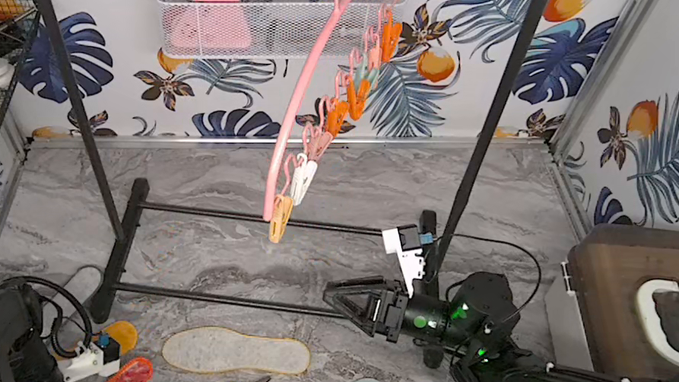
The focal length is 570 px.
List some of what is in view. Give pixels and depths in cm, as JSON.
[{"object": "beige yellow-edged insole", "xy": [198, 350], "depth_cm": 93.0}, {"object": "pink triangle item", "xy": [210, 22], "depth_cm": 89.7}]
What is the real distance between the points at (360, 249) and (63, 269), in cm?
55.3
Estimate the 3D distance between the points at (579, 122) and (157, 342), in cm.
95.0
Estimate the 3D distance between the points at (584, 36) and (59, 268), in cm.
107.4
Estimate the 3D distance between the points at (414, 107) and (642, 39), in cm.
41.8
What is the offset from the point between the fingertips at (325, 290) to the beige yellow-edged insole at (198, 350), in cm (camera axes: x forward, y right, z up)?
16.7, -18.9, -12.3
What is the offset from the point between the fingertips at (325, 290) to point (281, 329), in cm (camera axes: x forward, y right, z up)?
20.1, -5.2, -9.7
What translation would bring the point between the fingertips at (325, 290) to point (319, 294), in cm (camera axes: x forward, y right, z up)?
24.8, 1.8, -4.4
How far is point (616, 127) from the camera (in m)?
1.086
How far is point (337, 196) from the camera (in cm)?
115.3
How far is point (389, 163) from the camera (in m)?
1.211
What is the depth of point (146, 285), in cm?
102.7
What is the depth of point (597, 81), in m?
1.098
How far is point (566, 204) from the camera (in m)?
1.168
